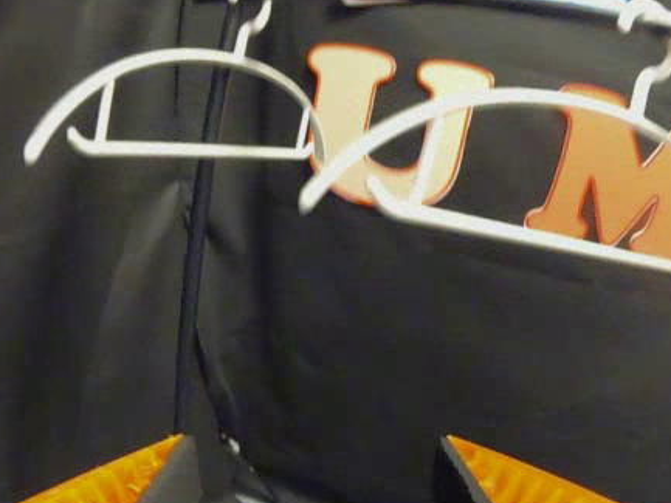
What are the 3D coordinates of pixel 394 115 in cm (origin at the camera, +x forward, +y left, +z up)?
(78.5, -9.9, 25.5)

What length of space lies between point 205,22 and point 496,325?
84.2 centimetres

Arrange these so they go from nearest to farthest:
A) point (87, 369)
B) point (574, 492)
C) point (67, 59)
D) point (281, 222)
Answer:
point (574, 492), point (67, 59), point (87, 369), point (281, 222)

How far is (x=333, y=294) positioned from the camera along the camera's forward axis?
0.947 metres

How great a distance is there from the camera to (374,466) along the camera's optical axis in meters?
1.002

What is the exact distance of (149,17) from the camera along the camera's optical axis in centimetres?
74.7

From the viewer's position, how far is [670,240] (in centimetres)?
71.6

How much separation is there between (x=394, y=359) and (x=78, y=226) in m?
0.627

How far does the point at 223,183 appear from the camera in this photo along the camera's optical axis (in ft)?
3.167

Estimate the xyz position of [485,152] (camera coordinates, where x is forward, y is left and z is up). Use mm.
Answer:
(779, -251, 184)

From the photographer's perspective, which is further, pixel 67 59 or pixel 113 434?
pixel 113 434

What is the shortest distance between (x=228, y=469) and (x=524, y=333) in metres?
0.783

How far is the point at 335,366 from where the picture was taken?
981 millimetres

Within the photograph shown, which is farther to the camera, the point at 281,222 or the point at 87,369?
the point at 281,222

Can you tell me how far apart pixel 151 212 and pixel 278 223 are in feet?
0.805

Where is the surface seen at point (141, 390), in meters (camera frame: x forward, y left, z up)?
(0.851, 0.361, -0.303)

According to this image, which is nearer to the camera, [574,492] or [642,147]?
[574,492]

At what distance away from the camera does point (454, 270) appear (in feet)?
2.789

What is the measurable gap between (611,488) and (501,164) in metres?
0.822

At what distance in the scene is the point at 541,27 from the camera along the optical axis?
2.220 feet

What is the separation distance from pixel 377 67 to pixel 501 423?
784 millimetres

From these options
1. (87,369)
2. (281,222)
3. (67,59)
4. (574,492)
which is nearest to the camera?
(574,492)

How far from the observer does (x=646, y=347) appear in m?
0.763
